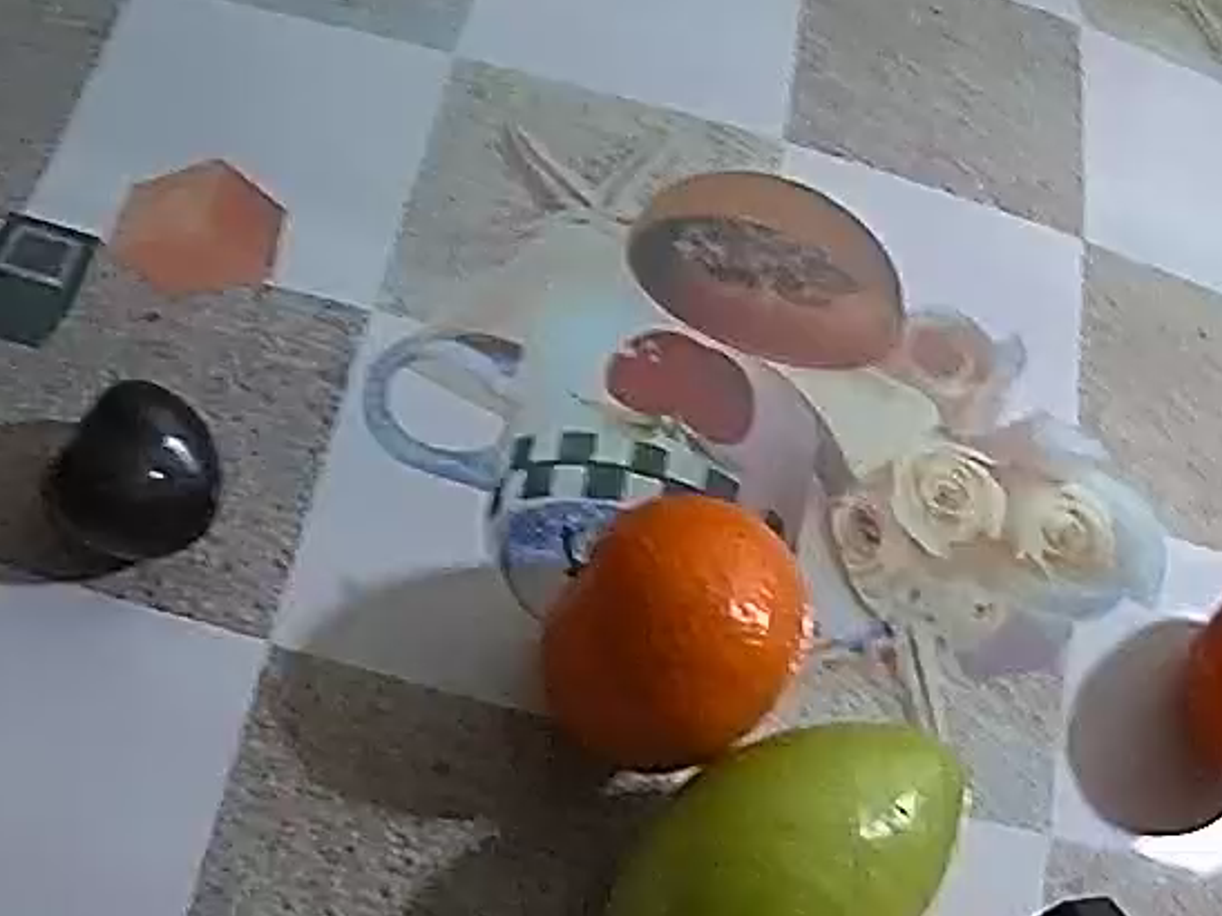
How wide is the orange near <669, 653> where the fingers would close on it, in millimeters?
32 millimeters.
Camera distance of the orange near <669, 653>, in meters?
0.180 meters.
